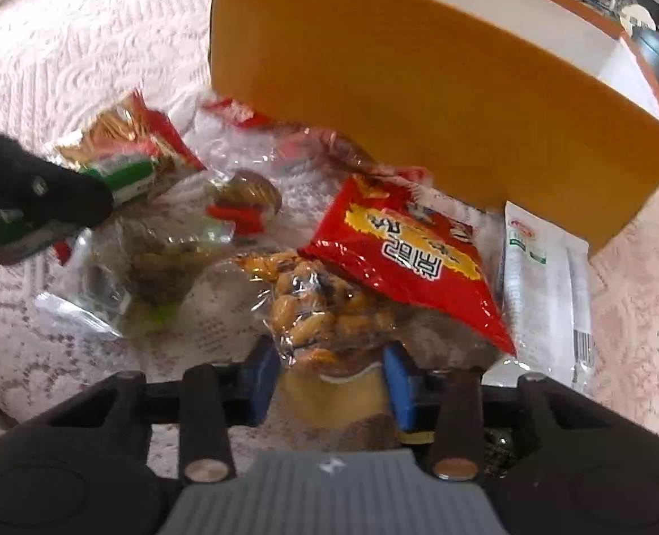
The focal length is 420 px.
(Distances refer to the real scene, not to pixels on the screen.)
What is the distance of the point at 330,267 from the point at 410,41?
13.2 cm

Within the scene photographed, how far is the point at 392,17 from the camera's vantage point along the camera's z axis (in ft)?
0.647

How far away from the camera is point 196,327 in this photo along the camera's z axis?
0.628ft

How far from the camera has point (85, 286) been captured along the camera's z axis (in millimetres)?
176

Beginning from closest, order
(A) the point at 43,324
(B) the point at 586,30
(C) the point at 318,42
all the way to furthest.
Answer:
(A) the point at 43,324 → (C) the point at 318,42 → (B) the point at 586,30

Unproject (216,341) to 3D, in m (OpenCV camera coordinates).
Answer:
(-0.052, 0.035, 0.189)

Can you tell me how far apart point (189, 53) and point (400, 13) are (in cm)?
20.5

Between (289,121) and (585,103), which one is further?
(289,121)

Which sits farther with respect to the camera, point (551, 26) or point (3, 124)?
point (551, 26)

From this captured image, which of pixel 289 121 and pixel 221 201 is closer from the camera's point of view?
pixel 221 201

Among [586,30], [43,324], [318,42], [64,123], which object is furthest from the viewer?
[586,30]

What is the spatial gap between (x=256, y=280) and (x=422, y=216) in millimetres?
91

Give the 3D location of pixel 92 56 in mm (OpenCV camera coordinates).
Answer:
(-209, -182, 296)

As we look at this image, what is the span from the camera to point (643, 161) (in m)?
0.191

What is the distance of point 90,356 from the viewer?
0.571 ft

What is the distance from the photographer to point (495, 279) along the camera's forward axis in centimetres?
23.7

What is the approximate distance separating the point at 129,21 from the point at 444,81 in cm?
32.4

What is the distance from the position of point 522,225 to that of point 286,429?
0.579 feet

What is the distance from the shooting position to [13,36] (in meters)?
0.306

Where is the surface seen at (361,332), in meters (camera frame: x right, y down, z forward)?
(0.011, 0.023, 0.148)

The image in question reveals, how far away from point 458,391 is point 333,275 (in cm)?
9.3

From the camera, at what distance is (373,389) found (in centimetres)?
13.8

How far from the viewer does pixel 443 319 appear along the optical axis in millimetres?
195
